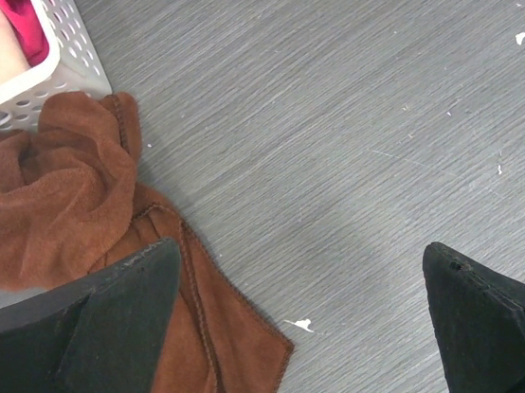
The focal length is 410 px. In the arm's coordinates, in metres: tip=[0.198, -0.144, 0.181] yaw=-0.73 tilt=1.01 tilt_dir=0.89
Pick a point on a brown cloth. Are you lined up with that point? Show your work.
Brown cloth: at (43, 210)
Spot straight below the gripper: (319, 249)
Offset right in the image ≈ -0.180 m
Offset up in the image ≈ 0.024 m
Image right, in the arm's axes = (cos(yaw), sin(yaw)) = (cos(-0.73), sin(-0.73)) = (0.745, -0.667)
Image up, in the arm's axes = (-sin(yaw), cos(yaw)) = (0.667, 0.745)
Move = offset right × image right + offset up × image up = -0.180 × (0.745, -0.667) + 0.024 × (0.667, 0.745) = (-0.118, 0.138) m
Goal = tip + move = (0.198, -0.144) + (-0.118, 0.138) = (0.080, -0.006) m
Distance to move = √((-0.118)² + 0.138²) = 0.182 m
Lined up (within 0.02 m)? 0.182 ≥ 0.02, so no
